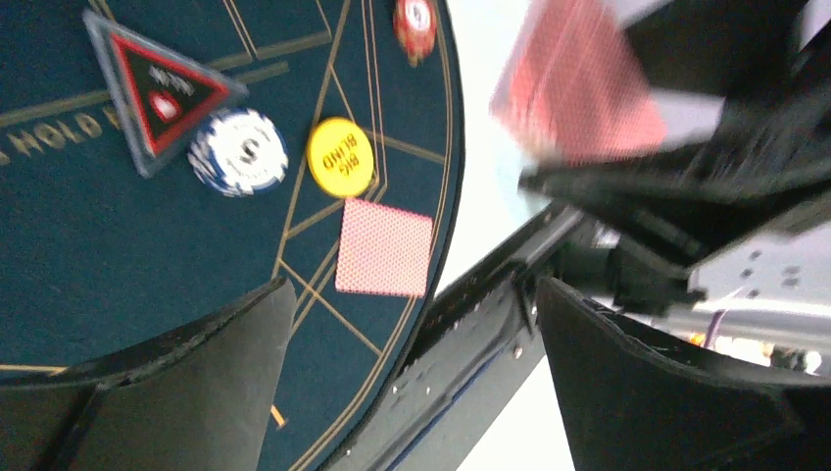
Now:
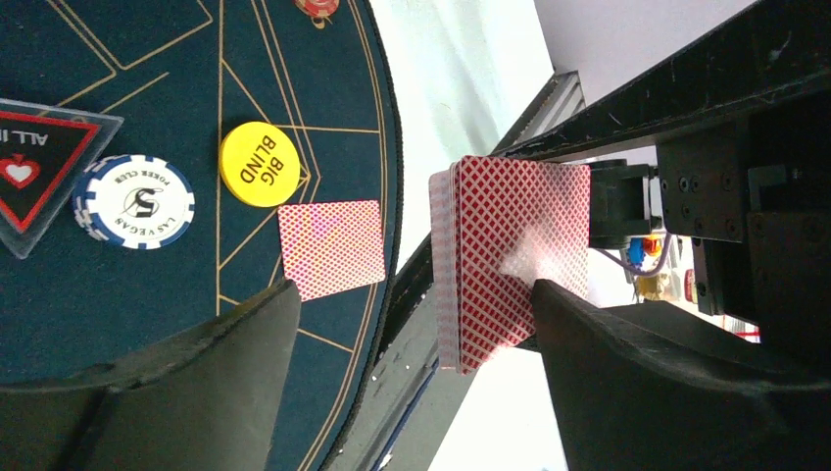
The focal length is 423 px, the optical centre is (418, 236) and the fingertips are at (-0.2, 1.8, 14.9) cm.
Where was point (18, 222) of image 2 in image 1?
[151, 145]
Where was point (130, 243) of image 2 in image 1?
[230, 180]
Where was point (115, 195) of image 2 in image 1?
[230, 138]
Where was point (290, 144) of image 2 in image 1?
[368, 147]
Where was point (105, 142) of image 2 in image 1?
[229, 103]
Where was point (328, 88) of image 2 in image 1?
[410, 112]
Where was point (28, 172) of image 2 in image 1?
[170, 109]
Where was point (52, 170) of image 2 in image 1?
[185, 112]
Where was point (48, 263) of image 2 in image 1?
[160, 188]
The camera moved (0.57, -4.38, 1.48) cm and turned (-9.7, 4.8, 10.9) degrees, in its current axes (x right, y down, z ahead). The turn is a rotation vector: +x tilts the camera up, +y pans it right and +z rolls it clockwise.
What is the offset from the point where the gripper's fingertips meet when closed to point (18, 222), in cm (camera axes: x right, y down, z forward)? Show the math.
In image 1: (151, 145)
Lens distortion: small
Without the rotation = (151, 145) rotated by (9.7, -4.8, -10.9) degrees = (64, 121)
Disparity in y = 121 - 222 = -101 px
Pixels from centre = 121 - 236 = -115 px
Depth = (focal length · move down - pixels from centre · move ahead) / disparity = (423 · (-4.38) - (-115) · 1.48) / (-101) = (-1852.74 - (-170.2)) / (-101) = -1682.54 / (-101) = 16.7 cm
Right of the camera ≈ -16.0 cm
Down from the camera ≈ -0.6 cm
From the fingertips = (right, down, depth) - fingertips = (-16.0, -0.6, 16.7) - (-0.2, 1.8, 14.9) = (-15.8, -2.4, 1.8) cm
Would closing now pinch that exact spot? no
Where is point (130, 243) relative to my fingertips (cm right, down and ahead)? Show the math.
In image 1: (230, 180)
Lens distortion: small
Without the rotation = (230, 180) rotated by (9.7, -4.8, -10.9) degrees = (164, 145)
Disparity in y = 145 - 243 = -98 px
Pixels from centre = 145 - 236 = -91 px
Depth = (focal length · move down - pixels from centre · move ahead) / disparity = (423 · (-4.38) - (-91) · 1.48) / (-98) = (-1852.74 - (-134.68)) / (-98) = -1718.06 / (-98) = 17.5 cm
Right of the camera = (x - centre x) · depth / focal length = (130 - 418) · 17.5 / 423 = -11.9 cm
Down from the camera = (y - centre y) · depth / focal length = (243 - 236) · 17.5 / 423 = 0.3 cm
From the fingertips = (right, down, depth) - fingertips = (-11.9, 0.3, 17.5) - (-0.2, 1.8, 14.9) = (-11.7, -1.5, 2.6) cm
Would closing now pinch that exact spot? no
